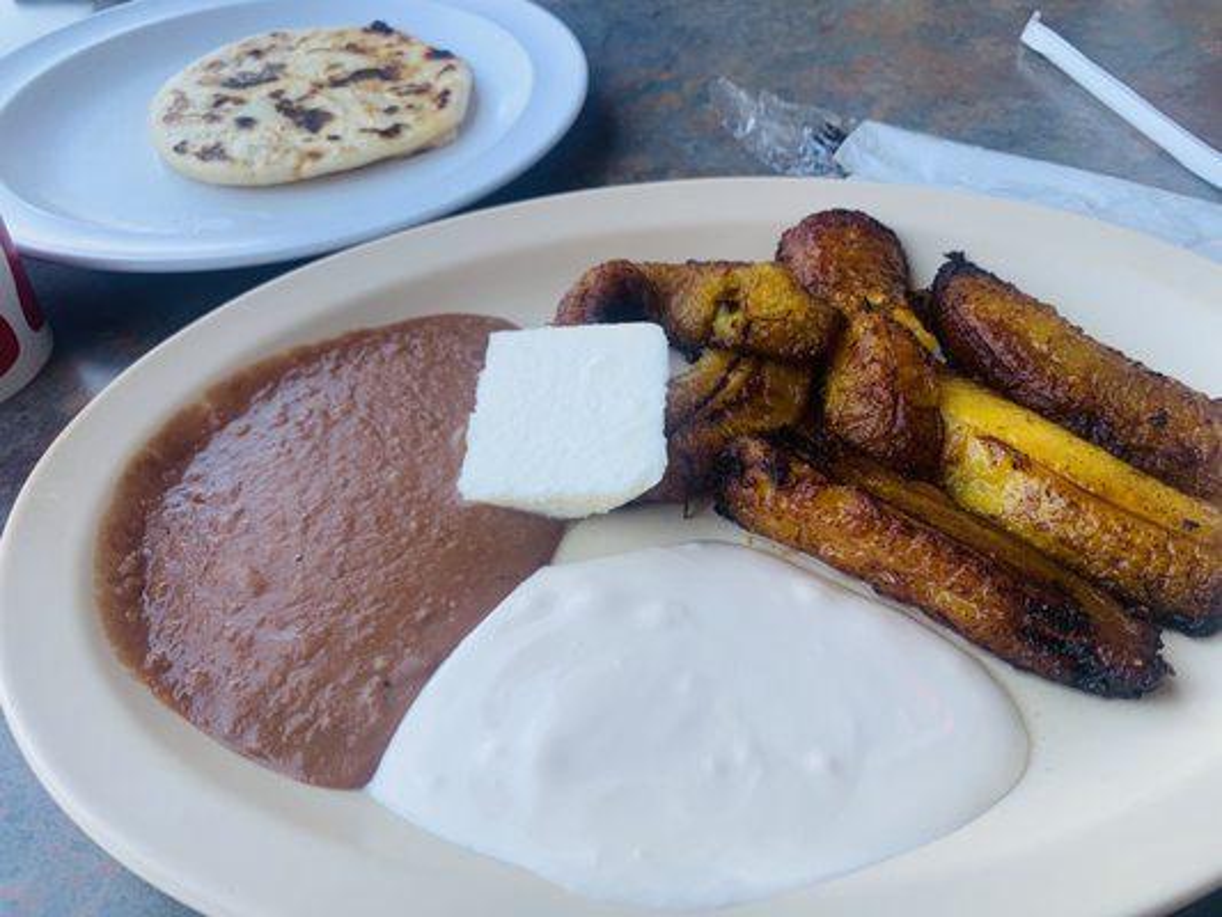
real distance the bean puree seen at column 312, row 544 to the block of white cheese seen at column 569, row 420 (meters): 0.07
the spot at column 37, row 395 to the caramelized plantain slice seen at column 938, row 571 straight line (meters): 0.26
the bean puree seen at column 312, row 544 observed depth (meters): 0.41
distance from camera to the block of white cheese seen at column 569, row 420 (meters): 0.42
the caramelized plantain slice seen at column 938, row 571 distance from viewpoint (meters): 0.38
